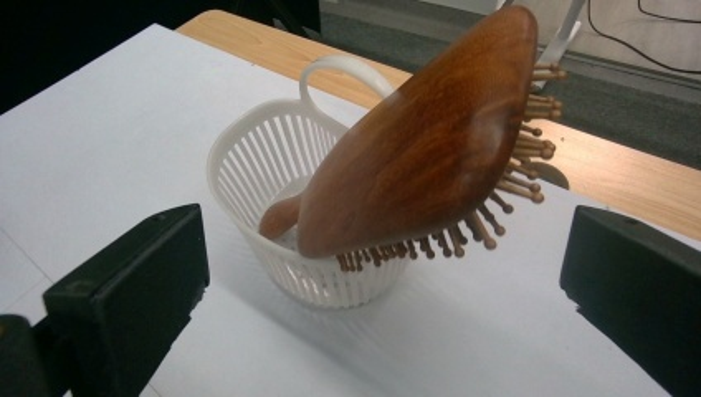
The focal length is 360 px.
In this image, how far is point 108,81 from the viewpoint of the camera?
0.440 meters

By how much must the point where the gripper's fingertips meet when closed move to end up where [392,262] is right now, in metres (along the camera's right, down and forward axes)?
(0.017, 0.033, 0.108)

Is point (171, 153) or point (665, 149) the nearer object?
point (171, 153)

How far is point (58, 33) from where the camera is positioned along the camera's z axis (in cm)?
99.6

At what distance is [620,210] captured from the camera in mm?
306

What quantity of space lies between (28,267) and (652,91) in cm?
170.6

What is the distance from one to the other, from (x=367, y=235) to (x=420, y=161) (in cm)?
3.3

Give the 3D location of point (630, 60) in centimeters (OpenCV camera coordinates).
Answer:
(107.3, -52.6, 136.2)

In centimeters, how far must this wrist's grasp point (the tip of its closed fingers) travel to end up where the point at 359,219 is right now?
1.0

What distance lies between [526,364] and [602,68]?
1512 millimetres

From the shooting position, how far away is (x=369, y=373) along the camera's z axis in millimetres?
234

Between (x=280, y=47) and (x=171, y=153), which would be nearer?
(x=171, y=153)

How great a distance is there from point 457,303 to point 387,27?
5.154 ft

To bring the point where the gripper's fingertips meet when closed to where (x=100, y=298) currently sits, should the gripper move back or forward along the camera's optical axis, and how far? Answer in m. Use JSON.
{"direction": "back", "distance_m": 0.057}

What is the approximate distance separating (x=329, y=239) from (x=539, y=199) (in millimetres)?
77

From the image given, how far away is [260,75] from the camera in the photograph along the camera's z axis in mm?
426

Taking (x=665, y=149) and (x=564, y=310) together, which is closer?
(x=564, y=310)

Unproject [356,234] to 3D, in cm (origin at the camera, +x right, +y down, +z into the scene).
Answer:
(0.2, 1.2, 12.3)

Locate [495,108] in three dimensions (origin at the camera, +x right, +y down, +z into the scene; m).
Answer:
(0.035, -0.022, 0.086)

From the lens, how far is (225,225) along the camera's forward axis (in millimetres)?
309

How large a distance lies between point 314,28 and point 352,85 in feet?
3.765

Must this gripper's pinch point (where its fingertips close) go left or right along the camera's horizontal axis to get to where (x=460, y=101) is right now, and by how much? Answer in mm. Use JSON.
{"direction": "right", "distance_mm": 20}

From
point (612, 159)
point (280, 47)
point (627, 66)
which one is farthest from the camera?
point (627, 66)

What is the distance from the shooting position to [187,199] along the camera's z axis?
1.076ft

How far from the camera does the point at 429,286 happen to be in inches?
10.41

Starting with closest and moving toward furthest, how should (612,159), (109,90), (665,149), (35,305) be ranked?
(35,305)
(612,159)
(109,90)
(665,149)

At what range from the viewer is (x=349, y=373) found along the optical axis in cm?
23.5
